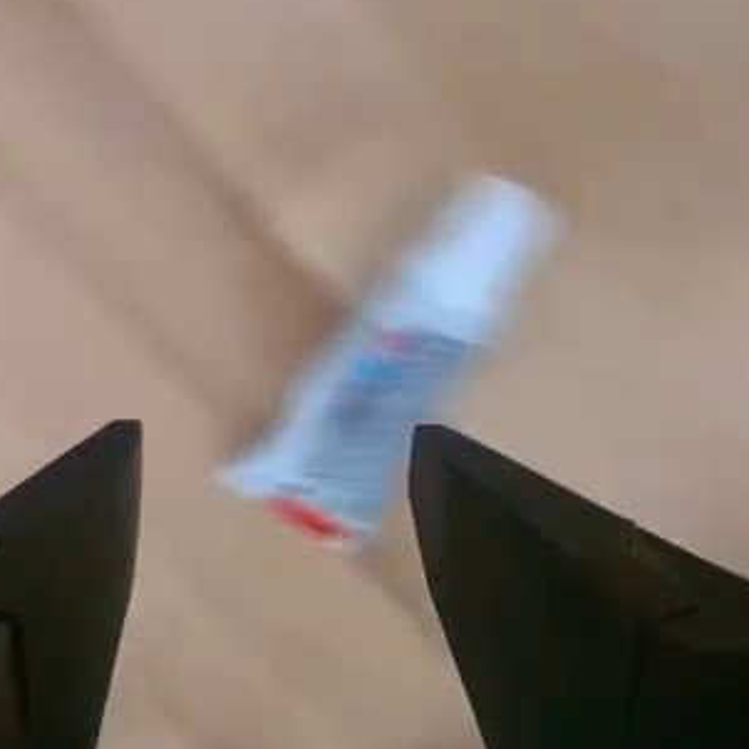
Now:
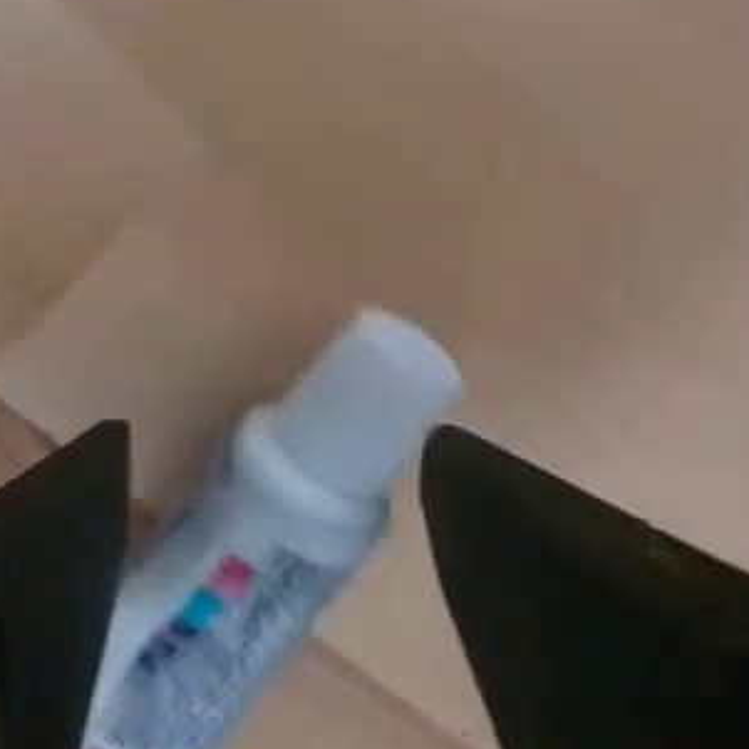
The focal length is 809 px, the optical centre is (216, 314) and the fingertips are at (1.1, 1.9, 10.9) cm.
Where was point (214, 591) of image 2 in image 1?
[379, 355]
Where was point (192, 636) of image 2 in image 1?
[364, 388]
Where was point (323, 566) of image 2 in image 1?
[465, 343]
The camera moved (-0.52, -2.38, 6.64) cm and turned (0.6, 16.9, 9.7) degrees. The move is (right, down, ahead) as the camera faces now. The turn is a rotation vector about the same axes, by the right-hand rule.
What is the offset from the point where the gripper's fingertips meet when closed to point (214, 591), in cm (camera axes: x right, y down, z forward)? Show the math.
Match in image 1: (379, 355)
Lens distortion: small
Without the rotation = (379, 355) rotated by (-0.6, -16.9, -9.7) degrees = (144, 355)
Disparity in y = 355 - 591 = -236 px
Pixels from centre = 355 - 314 = 41 px
Depth = (focal length * move down - pixels from centre * move ahead) / disparity = (809 * (-2.38) - 41 * 6.64) / (-236) = (-1925.42 - 272.24) / (-236) = -2197.66 / (-236) = 9.3 cm
Right of the camera = (x - centre x) * depth / focal length = (214 - 216) * 9.3 / 809 = 0.0 cm
Down from the camera = (y - centre y) * depth / focal length = (591 - 314) * 9.3 / 809 = 3.2 cm
Offset = (right, down, depth) - fingertips = (0.0, 3.2, 9.3) - (1.1, 1.9, 10.9) = (-1.1, 1.3, -1.6) cm
If I closed now, would that point be between the fingertips? yes
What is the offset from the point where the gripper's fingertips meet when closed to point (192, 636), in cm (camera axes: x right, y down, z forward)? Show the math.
Match in image 1: (364, 388)
Lens distortion: small
Without the rotation = (364, 388) rotated by (-0.6, -16.9, -9.7) degrees = (135, 390)
Disparity in y = 390 - 636 = -246 px
Pixels from centre = 390 - 314 = 76 px
Depth = (focal length * move down - pixels from centre * move ahead) / disparity = (809 * (-2.38) - 76 * 6.64) / (-246) = (-1925.42 - 504.64) / (-246) = -2430.06 / (-246) = 9.9 cm
Right of the camera = (x - centre x) * depth / focal length = (192 - 216) * 9.9 / 809 = -0.3 cm
Down from the camera = (y - centre y) * depth / focal length = (636 - 314) * 9.9 / 809 = 3.9 cm
Offset = (right, down, depth) - fingertips = (-0.3, 3.9, 9.9) - (1.1, 1.9, 10.9) = (-1.4, 2.0, -1.0) cm
If I closed now, would that point be between the fingertips? maybe
